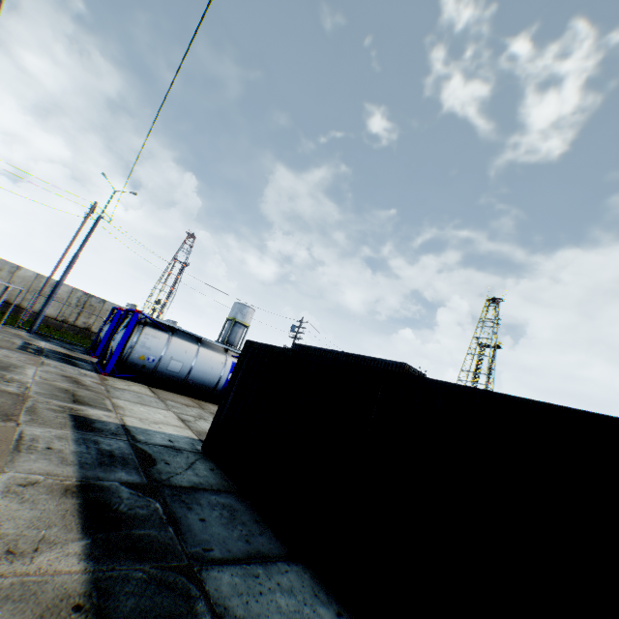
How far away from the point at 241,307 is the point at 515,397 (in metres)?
52.9

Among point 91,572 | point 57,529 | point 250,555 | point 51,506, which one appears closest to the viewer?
point 91,572

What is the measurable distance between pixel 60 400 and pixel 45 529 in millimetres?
5474

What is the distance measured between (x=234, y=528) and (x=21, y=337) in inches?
648

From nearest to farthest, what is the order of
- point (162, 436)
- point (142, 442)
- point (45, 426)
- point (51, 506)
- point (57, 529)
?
1. point (57, 529)
2. point (51, 506)
3. point (45, 426)
4. point (142, 442)
5. point (162, 436)

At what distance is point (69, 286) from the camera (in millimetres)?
25422

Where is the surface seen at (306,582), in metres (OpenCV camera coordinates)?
(-0.04, 3.53, 4.00)

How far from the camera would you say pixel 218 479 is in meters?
6.35

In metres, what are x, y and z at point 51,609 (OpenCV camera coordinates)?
(-2.04, 2.38, 2.45)

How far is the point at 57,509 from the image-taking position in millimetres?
3646

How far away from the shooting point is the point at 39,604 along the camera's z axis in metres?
2.45

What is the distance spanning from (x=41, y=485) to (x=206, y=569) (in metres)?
2.42

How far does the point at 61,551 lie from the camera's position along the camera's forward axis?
3.05 m

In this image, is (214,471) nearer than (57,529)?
No

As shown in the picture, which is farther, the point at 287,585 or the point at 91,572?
the point at 287,585

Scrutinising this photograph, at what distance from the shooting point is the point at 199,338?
52.0 ft

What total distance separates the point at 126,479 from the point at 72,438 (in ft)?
5.47

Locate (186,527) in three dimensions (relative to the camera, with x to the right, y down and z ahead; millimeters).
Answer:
(-1689, 2987, 4238)

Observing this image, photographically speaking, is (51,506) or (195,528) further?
(195,528)

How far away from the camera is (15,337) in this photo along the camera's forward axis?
1432 centimetres

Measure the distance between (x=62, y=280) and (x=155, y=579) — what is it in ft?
65.6

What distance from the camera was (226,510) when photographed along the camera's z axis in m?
5.16

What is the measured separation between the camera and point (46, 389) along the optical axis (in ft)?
26.7
